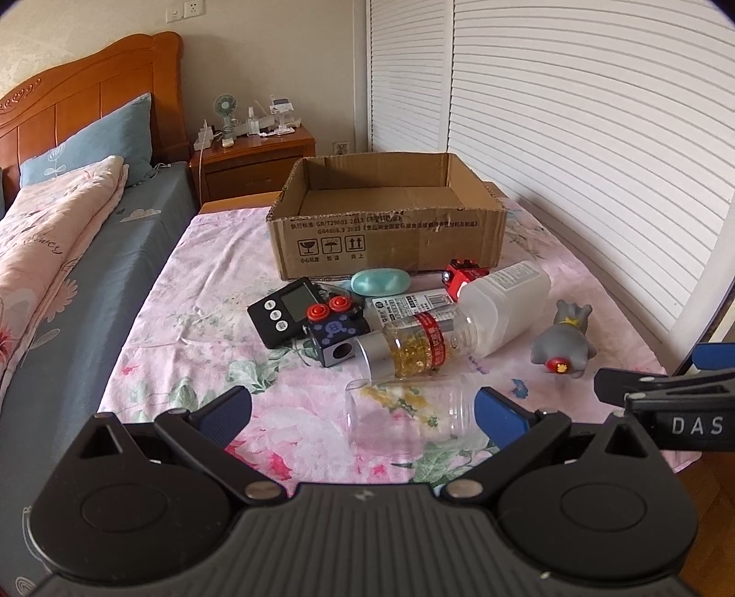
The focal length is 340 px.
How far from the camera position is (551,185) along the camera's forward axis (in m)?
0.559

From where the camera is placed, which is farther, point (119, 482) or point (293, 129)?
point (293, 129)

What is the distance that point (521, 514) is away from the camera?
0.049m

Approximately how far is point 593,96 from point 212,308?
0.649 m

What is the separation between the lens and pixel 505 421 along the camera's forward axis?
109 millimetres

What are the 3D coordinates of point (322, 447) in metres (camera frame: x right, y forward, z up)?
(-0.029, 0.229, -0.098)

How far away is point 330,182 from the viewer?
1.769 feet

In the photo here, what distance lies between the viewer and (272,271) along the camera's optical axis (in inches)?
15.63

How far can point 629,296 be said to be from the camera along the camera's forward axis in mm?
444

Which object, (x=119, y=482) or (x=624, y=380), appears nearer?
(x=119, y=482)

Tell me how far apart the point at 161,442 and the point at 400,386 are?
208mm

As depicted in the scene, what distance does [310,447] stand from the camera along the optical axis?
228mm

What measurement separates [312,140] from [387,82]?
0.419m

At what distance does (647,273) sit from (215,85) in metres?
1.631

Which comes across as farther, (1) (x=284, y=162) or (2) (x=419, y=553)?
(1) (x=284, y=162)

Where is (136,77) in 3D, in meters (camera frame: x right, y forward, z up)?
(-0.917, 0.911, 0.937)

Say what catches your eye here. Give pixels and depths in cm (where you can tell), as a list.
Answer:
- red toy car [464, 278]
- large white bottle [501, 303]: 24.9 cm
- teal oval case [380, 280]: 33.1 cm
- grey toy animal [563, 345]: 24.2 cm
- open cardboard box [388, 239]: 34.6 cm
- clear empty jar [414, 416]

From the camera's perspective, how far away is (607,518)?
42 mm
